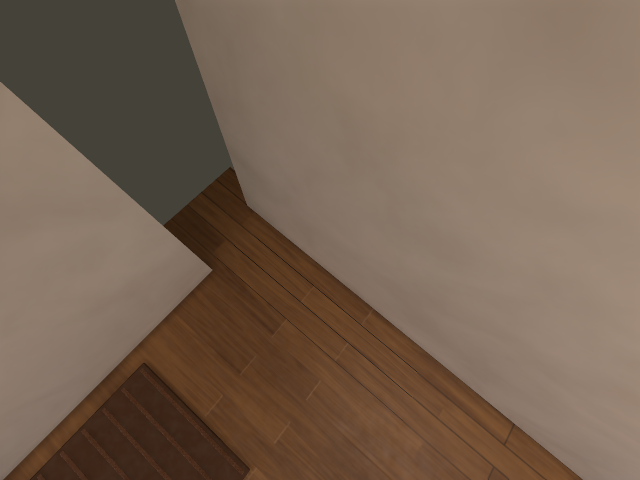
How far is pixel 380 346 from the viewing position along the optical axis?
5.723 feet

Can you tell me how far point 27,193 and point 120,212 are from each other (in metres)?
0.261

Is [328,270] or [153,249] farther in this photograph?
[328,270]

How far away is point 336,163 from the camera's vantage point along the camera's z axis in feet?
2.867

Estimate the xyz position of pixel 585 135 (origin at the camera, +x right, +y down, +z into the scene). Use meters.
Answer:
(0.369, -0.145, 0.406)

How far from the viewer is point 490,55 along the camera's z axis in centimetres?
41.0

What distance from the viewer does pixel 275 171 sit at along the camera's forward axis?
122.5 centimetres

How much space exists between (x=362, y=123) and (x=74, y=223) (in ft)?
2.714

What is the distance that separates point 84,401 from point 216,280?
0.888m

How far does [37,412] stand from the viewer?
1275 millimetres

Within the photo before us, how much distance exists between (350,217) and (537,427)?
144.4 cm

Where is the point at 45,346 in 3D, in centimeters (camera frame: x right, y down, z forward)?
(-98.0, 38.0, 104.5)

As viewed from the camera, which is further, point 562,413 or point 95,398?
point 95,398

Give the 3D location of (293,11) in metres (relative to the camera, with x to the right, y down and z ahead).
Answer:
(-0.052, -0.447, 0.572)

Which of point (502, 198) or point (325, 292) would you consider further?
point (325, 292)

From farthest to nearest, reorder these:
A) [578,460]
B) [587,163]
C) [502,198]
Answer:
[578,460] → [502,198] → [587,163]

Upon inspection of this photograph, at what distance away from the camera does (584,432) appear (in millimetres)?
1131

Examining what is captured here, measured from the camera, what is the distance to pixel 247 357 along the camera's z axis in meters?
1.669

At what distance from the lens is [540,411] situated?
126.8 cm

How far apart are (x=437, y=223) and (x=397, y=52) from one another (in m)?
0.426

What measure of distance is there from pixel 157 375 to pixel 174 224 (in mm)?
895

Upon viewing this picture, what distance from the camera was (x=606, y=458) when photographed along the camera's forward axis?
46.34 inches

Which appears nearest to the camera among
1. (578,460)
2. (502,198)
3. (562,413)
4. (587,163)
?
(587,163)
